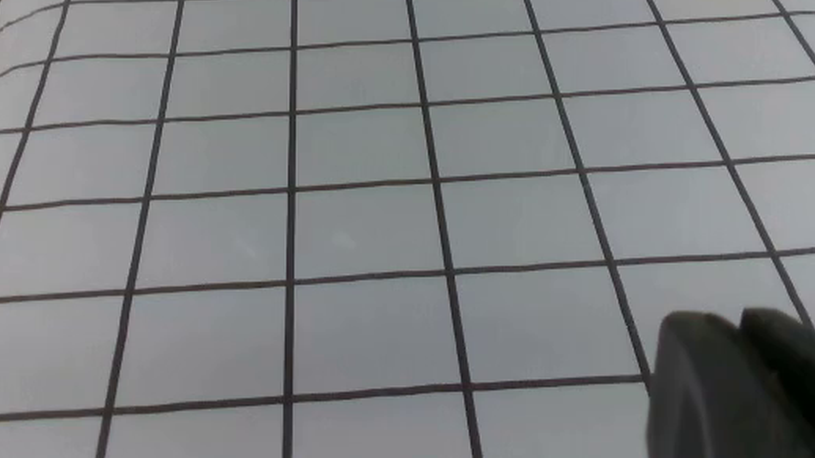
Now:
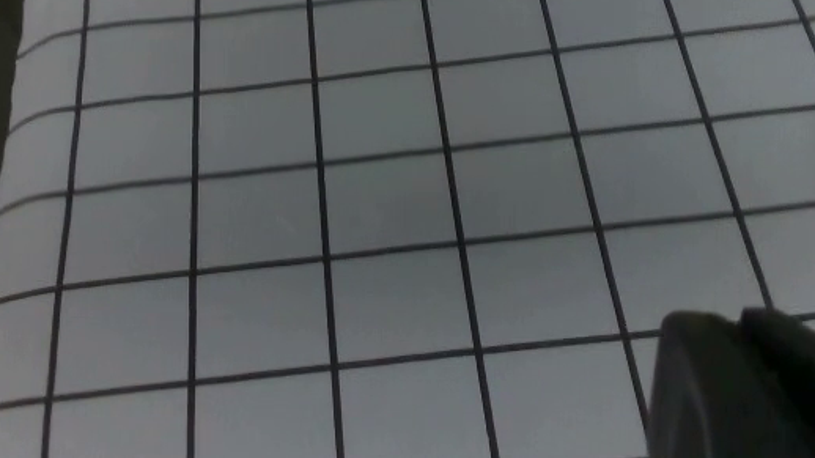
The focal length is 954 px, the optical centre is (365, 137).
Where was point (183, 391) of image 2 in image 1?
[96, 420]
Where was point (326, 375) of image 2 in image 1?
[277, 408]
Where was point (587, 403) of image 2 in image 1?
[600, 448]
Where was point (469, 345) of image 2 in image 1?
[456, 379]
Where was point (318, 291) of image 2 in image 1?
[277, 317]
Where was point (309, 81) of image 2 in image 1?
[286, 113]
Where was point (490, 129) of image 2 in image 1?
[484, 163]
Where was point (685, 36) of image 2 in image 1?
[698, 87]
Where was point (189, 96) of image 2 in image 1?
[152, 125]
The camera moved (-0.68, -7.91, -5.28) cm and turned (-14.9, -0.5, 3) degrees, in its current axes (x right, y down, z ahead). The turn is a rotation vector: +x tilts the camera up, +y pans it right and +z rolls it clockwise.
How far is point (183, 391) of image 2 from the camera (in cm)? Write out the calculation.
Match in image 1: (96, 420)
Lens distortion: small
With the camera's turn undone = (96, 420) rotated by (14.9, 0.5, -3) degrees = (124, 176)
Disparity in y = 176 - 391 = -215 px
Pixels from centre = 176 - 137 = 39 px
Depth = (focal length × move down - pixels from centre × move ahead) / disparity = (954 × (-7.91) - 39 × (-5.28)) / (-215) = (-7546.14 - (-205.92)) / (-215) = -7340.22 / (-215) = 34.1 cm
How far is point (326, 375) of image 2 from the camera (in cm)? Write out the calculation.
Match in image 1: (277, 408)
Lens distortion: small
With the camera's turn undone = (277, 408) rotated by (14.9, 0.5, -3) degrees = (296, 157)
Disparity in y = 157 - 375 = -218 px
Pixels from centre = 157 - 137 = 20 px
Depth = (focal length × move down - pixels from centre × move ahead) / disparity = (954 × (-7.91) - 20 × (-5.28)) / (-218) = (-7546.14 - (-105.6)) / (-218) = -7440.54 / (-218) = 34.1 cm
